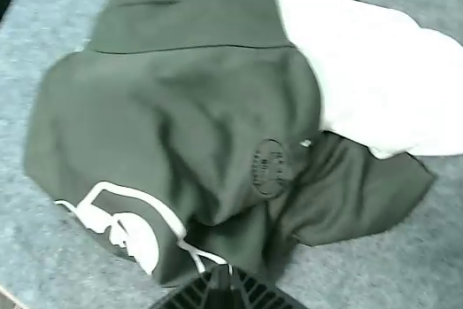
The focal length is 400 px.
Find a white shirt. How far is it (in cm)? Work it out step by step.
Pixel: (395, 74)
Endpoints: (366, 145), (426, 29)
Span in the image = sqrt((426 - 366)^2 + (145 - 29)^2) = 131 px
Physical span ≈ 8.2 cm
Depth = focal length * physical span / span in the image = 400 * 8.2 / 131 = 25.0 cm
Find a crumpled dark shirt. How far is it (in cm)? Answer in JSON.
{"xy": [184, 127], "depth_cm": 22.6}
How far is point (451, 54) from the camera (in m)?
0.245
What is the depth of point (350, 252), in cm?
26.8
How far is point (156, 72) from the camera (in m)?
0.225
